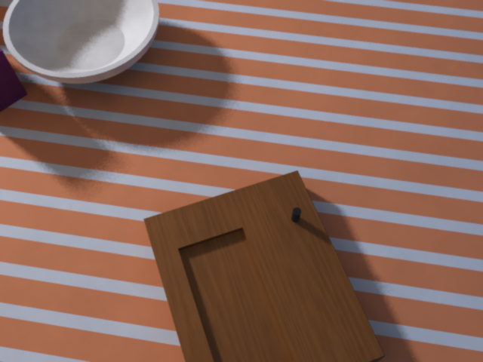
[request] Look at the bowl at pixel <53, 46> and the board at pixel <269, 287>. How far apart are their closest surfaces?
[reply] approximately 5.2 inches
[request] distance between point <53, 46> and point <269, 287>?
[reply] approximately 11.9 inches
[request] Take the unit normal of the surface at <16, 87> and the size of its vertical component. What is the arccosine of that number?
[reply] approximately 90 degrees
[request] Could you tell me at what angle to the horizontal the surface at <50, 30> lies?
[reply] approximately 30 degrees
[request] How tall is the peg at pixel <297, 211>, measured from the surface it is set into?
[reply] approximately 0.5 inches
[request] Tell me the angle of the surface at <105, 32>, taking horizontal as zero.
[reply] approximately 0 degrees
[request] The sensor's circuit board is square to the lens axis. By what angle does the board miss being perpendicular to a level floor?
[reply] approximately 61 degrees
